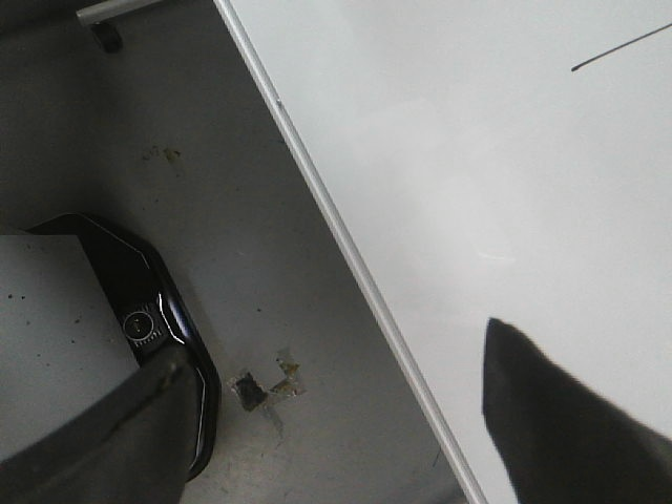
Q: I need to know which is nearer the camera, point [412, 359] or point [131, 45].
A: point [412, 359]
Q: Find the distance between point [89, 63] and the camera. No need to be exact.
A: 1155 millimeters
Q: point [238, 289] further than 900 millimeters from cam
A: yes
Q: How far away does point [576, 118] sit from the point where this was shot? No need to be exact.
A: 298 millimeters
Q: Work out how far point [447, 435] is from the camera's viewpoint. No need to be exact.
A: 416 millimeters
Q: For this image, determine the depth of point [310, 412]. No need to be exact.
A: 1074 millimeters
